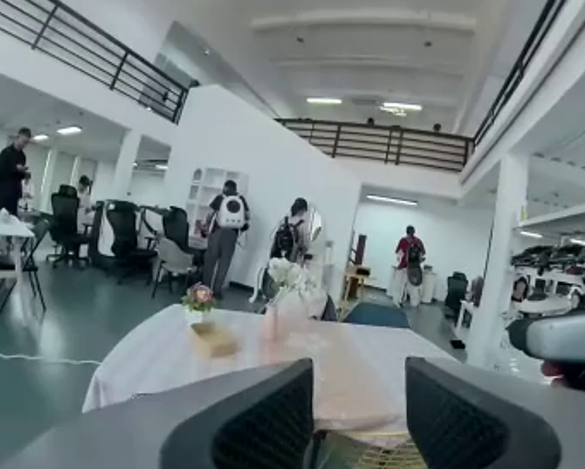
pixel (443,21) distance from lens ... 11 feet
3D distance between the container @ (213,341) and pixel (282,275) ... 1 foot
